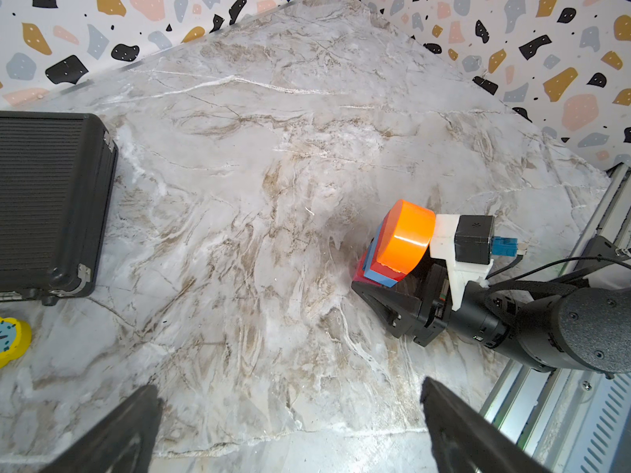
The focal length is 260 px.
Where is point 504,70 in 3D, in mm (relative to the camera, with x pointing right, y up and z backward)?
(395, 329, -616)

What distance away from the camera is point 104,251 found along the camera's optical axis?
30.6 cm

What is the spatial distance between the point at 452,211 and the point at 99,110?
576mm

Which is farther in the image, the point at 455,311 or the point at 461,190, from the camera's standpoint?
the point at 461,190

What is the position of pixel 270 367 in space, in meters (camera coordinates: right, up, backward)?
(-0.052, -0.138, -0.291)

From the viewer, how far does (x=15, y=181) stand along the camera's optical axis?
0.256 metres

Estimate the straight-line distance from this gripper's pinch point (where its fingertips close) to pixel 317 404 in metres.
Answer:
0.226

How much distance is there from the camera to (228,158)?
40.2 cm

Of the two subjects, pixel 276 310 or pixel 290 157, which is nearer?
pixel 276 310

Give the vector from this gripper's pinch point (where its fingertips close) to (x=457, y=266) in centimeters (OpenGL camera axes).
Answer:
(13.6, 2.8, -16.0)

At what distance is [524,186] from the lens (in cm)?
49.9

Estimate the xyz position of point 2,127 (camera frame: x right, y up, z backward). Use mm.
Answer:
(-358, 118, -274)

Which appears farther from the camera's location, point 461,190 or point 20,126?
point 461,190

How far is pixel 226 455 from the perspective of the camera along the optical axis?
0.249 meters

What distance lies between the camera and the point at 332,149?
0.451 m

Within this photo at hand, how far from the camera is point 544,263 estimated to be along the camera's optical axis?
1.419 ft

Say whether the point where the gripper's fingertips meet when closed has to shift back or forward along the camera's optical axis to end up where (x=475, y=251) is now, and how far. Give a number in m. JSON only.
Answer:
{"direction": "forward", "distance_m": 0.145}

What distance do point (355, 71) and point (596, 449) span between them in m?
0.631

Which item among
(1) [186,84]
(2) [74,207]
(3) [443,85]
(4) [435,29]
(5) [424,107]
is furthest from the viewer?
(4) [435,29]

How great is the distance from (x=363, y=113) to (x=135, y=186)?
0.397 metres

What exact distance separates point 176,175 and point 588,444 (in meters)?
0.598

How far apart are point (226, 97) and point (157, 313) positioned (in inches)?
13.94

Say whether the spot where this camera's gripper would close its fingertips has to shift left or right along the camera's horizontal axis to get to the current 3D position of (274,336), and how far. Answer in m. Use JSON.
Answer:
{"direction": "left", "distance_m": 0.041}

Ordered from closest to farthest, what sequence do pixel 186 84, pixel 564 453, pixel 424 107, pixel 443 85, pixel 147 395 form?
pixel 147 395
pixel 564 453
pixel 186 84
pixel 424 107
pixel 443 85

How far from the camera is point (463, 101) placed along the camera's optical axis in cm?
57.3

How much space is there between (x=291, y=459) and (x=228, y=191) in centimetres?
31.3

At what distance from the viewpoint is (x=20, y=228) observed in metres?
0.239
